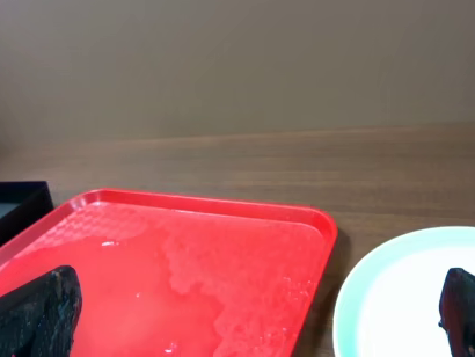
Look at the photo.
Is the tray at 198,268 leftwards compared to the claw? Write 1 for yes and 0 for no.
1

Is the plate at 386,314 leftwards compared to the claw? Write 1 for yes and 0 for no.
0

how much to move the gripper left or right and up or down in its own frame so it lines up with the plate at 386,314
Right: 10 centimeters, down: 17 centimeters

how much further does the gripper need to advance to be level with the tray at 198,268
About 23 centimeters

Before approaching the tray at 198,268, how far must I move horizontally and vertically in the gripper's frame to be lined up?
Left: 6 centimeters, down: 20 centimeters

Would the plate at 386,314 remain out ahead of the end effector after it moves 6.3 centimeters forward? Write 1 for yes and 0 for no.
1

